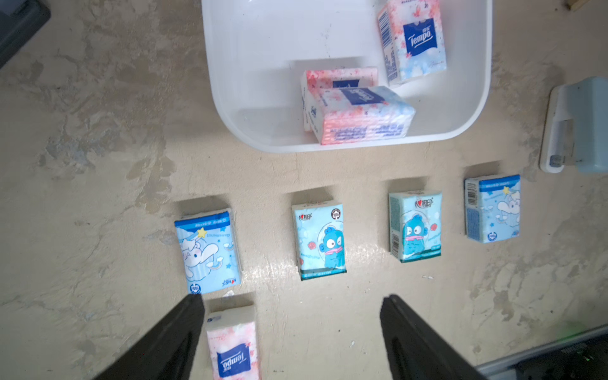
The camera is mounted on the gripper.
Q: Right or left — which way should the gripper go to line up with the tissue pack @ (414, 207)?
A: Right
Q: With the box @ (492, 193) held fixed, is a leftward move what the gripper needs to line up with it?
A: No
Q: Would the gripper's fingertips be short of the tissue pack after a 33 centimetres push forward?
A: No
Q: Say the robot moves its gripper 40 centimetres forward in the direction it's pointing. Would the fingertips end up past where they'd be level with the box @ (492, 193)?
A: Yes
